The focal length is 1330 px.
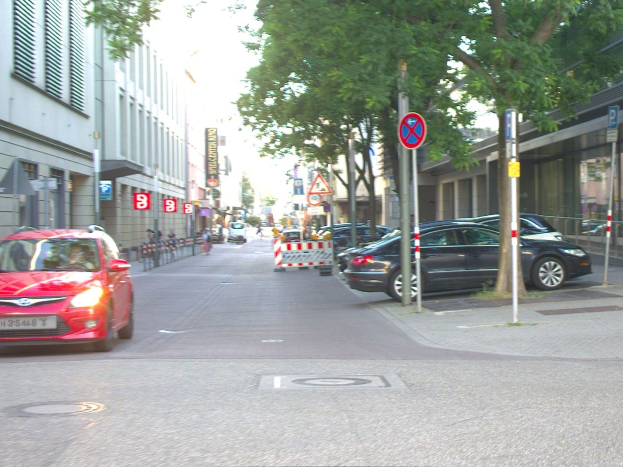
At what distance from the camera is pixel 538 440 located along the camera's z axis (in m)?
8.65

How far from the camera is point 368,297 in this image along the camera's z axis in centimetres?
2809

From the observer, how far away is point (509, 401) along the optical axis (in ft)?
34.5

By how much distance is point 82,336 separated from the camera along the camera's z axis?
15137mm

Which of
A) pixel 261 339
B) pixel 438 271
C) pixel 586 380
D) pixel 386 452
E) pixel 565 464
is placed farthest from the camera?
pixel 438 271

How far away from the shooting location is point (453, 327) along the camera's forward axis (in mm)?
18836

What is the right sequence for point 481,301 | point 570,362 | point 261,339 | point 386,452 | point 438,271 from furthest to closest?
point 438,271
point 481,301
point 261,339
point 570,362
point 386,452

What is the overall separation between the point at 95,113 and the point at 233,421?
4102cm

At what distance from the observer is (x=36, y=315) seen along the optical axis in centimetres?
1502

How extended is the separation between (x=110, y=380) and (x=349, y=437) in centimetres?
390

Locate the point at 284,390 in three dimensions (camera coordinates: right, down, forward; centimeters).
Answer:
(-23, 132, 1137)

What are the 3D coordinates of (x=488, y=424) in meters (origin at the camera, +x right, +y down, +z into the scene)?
(1.23, 1.32, 9.24)

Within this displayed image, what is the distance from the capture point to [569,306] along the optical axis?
20715mm

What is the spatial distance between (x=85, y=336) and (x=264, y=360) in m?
2.28

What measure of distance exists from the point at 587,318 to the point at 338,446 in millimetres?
10672

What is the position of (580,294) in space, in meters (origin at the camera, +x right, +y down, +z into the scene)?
(4.70, 1.06, 23.30)

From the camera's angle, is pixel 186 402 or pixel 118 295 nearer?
pixel 186 402

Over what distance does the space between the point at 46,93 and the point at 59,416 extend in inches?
1195

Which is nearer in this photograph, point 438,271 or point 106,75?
point 438,271

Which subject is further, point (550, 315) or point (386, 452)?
point (550, 315)

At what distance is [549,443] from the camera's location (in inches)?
337

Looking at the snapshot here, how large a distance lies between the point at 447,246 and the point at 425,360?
11146 millimetres

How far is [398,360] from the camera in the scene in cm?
1417
